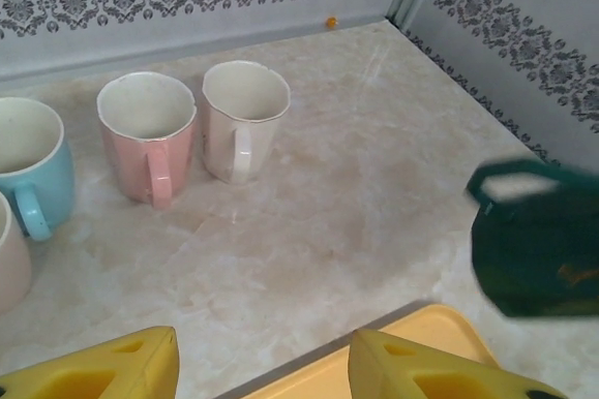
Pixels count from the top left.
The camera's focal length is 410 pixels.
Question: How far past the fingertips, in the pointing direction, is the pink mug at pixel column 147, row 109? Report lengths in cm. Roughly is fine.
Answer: roughly 31 centimeters

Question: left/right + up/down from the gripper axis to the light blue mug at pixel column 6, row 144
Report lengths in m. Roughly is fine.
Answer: left 0.22 meters and down 0.04 meters

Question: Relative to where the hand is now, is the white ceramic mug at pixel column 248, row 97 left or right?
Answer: left

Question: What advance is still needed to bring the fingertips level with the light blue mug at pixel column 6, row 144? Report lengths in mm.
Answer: roughly 255 millimeters

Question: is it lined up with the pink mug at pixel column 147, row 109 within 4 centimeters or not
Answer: no

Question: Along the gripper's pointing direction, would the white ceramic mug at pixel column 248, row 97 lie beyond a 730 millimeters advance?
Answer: no

